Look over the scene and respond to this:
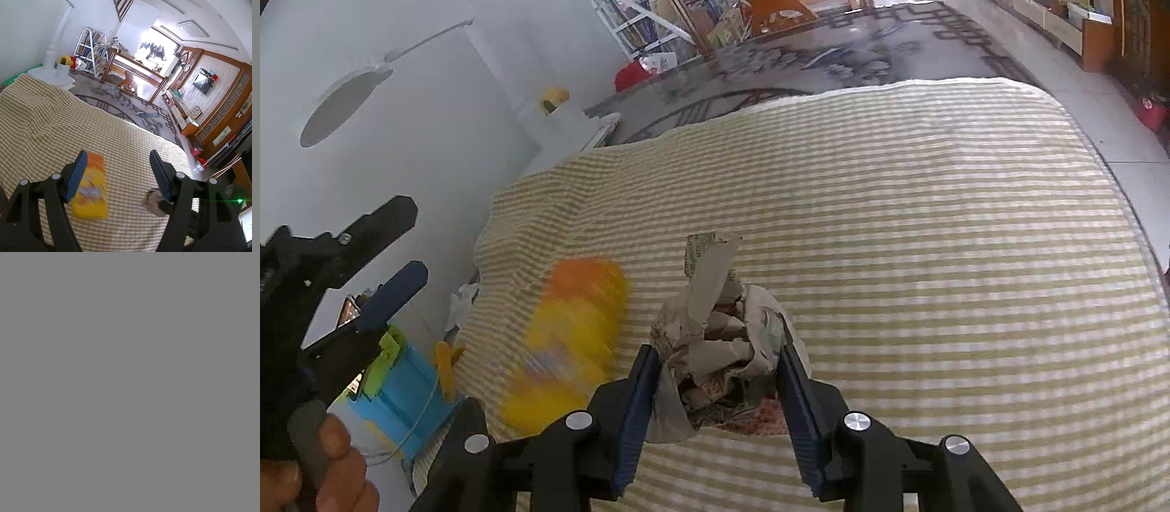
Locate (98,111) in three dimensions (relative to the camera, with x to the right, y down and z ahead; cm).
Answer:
(-10.5, -5.7, 44.8)

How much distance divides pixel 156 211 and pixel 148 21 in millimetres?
3960

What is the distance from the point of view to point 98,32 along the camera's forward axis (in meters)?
0.985

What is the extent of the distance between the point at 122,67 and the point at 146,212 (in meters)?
0.757

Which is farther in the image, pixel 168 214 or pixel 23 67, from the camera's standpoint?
pixel 23 67

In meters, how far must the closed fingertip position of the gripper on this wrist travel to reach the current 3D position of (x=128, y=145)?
0.270

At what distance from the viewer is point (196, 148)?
7.107 ft

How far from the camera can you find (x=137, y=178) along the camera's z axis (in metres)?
0.318

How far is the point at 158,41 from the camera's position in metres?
4.095

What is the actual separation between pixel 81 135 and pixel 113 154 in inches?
4.22

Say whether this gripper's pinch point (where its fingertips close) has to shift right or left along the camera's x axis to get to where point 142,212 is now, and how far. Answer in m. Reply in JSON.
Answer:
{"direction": "right", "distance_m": 0.053}

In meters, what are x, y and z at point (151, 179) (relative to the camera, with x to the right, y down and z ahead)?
(0.079, 0.163, 0.335)

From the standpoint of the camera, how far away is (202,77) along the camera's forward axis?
2.794m

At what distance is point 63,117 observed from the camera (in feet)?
1.106

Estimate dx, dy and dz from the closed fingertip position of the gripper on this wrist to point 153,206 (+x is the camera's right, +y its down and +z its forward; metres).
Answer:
(0.061, 0.124, 0.056)

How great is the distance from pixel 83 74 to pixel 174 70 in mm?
4845

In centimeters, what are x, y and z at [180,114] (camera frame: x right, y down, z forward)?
(140.2, -28.1, 285.0)

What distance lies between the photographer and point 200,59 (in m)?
3.005

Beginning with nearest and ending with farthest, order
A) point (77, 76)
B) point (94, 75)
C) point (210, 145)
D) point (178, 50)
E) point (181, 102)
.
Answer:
1. point (77, 76)
2. point (94, 75)
3. point (210, 145)
4. point (181, 102)
5. point (178, 50)

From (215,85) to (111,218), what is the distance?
134.22 inches

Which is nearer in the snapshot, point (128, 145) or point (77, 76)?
point (128, 145)

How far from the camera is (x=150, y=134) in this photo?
508mm

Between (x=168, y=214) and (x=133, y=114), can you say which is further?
(x=133, y=114)

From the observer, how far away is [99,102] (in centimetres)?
50.2

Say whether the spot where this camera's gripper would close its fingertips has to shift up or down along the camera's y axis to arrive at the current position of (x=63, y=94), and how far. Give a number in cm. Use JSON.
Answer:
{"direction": "up", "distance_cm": 14.0}

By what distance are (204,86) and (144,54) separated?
10.102 ft

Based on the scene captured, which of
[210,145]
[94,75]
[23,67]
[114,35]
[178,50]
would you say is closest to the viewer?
[23,67]
